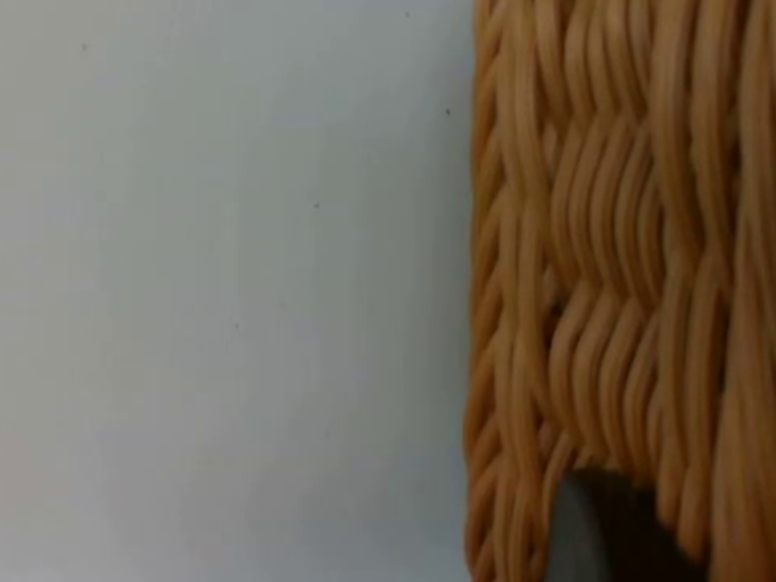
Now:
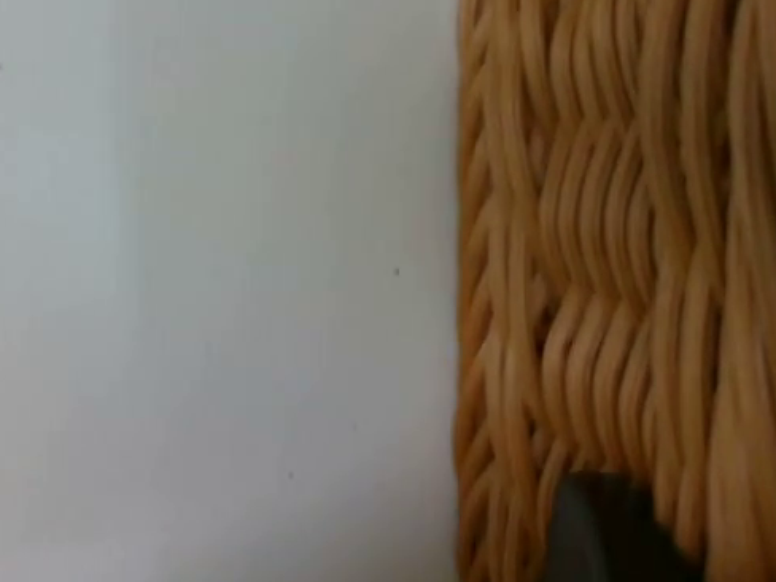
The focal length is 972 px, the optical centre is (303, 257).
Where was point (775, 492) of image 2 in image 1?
on the gripper
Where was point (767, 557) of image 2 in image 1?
on the gripper
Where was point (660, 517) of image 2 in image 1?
on the gripper
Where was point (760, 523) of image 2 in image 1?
on the gripper
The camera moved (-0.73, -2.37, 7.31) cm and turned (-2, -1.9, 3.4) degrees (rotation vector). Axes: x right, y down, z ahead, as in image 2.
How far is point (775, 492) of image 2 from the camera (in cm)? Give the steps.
Match in image 1: it moves with the camera, so can't triangulate
Depth by eye: about 8.4 cm
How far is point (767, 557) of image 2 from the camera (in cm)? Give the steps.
Match in image 1: it moves with the camera, so can't triangulate
Depth by eye: about 8.6 cm
